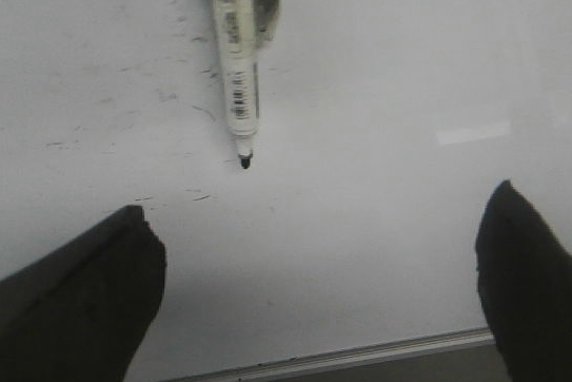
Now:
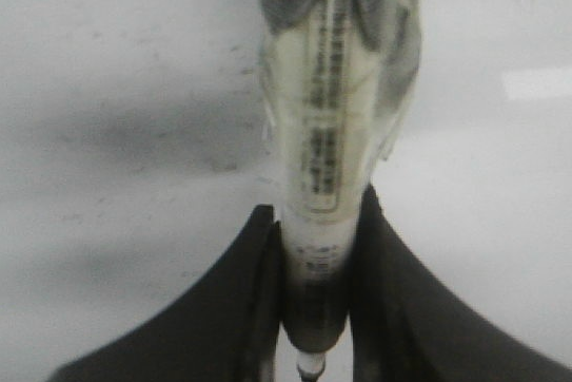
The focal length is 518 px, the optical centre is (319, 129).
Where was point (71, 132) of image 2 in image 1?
[62, 66]
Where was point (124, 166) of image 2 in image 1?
[97, 94]
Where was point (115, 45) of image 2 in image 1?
[97, 0]
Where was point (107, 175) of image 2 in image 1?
[85, 102]
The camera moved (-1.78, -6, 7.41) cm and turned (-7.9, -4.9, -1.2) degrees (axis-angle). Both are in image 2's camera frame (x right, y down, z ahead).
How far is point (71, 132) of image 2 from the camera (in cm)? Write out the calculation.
Match in image 1: (62, 66)
Lens distortion: small
Corrected for the turn = (62, 66) rotated by (7.9, 4.9, 1.2) degrees = (111, -9)
Parallax in y = -9 − 132 = -141 px
Pixels from centre = -9 − 129 = -138 px
Depth = (focal length × move down − pixels from centre × move ahead) / parallax = (518 × (-6) − (-138) × 7.41) / (-141) = (-3108 − (-1022.58)) / (-141) = -2085.42 / (-141) = 14.8 cm
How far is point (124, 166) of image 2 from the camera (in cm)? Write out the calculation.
Match in image 1: (97, 94)
Lens distortion: small
Corrected for the turn = (97, 94) rotated by (7.9, 4.9, 1.2) degrees = (146, 19)
Parallax in y = 19 − 166 = -147 px
Pixels from centre = 19 − 129 = -110 px
Depth = (focal length × move down − pixels from centre × move ahead) / parallax = (518 × (-6) − (-110) × 7.41) / (-147) = (-3108 − (-815.1)) / (-147) = -2292.9 / (-147) = 15.6 cm
